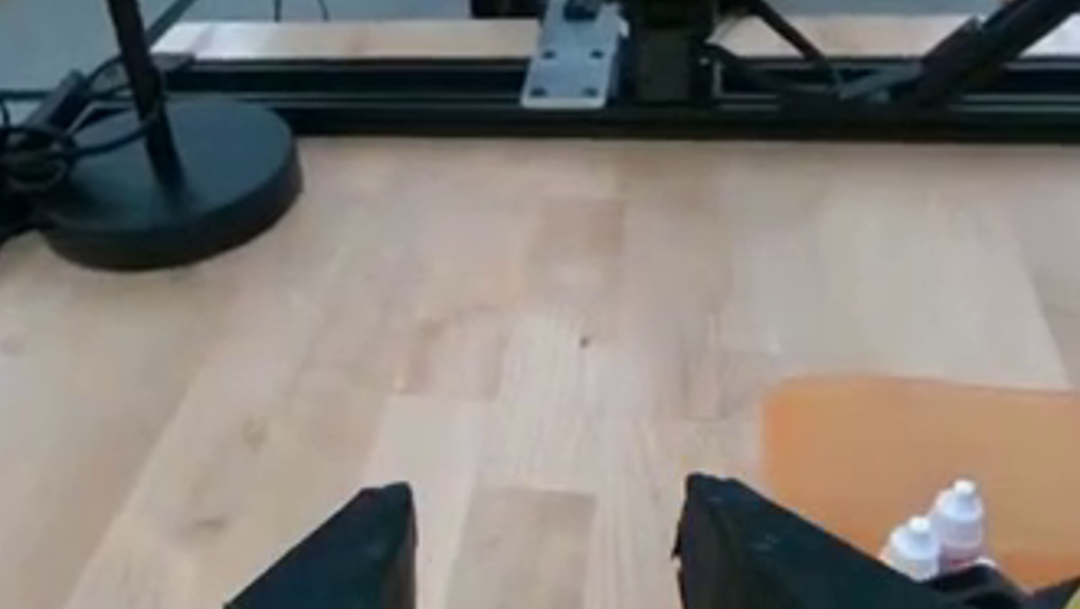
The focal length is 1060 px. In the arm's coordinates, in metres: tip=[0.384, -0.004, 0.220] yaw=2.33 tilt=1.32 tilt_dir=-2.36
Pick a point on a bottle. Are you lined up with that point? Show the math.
Bottle: at (914, 541)
Going straight down, the gripper lands: below the image
Error right in the image ≈ 0.125 m
Error up in the image ≈ 0.155 m
Image right, in the arm's axes = (cos(yaw), sin(yaw)) = (cos(2.33), sin(2.33)) = (-0.688, 0.725)
Image up, in the arm's axes = (-sin(yaw), cos(yaw)) = (-0.725, -0.688)
Move = error right × image right + error up × image up = 0.125 × (-0.688, 0.725) + 0.155 × (-0.725, -0.688) = (-0.198, -0.016) m
Target = tip + move = (0.384, -0.004) + (-0.198, -0.016) = (0.186, -0.020) m
Distance to move = √((-0.198)² + (-0.016)²) = 0.199 m
Lined up (within 0.02 m)? 0.199 ≥ 0.02, so no
